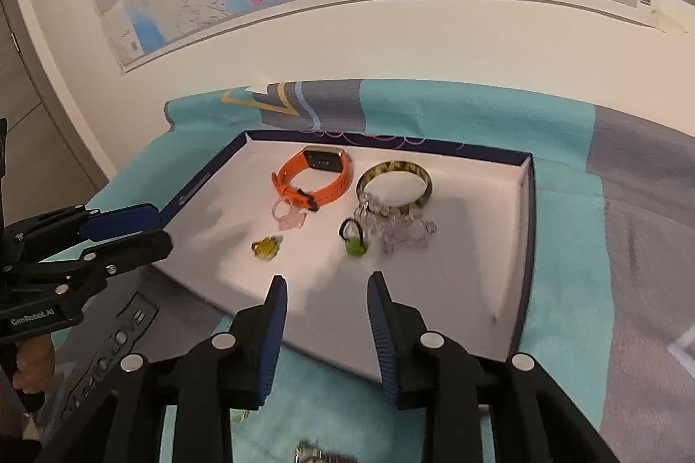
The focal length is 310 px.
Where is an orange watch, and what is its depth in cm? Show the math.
Position in the image: (322, 158)
Edge pixels: (282, 199), (347, 155)
Apparent span = √((347 - 282)² + (199 - 155)²) = 78 px
Actual span ≈ 6.7 cm
Depth = focal length × actual span / apparent span = 310 × 6.7 / 78 = 26.6 cm
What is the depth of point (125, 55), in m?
0.54
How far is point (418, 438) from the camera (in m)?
0.12
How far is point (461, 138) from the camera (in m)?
0.29
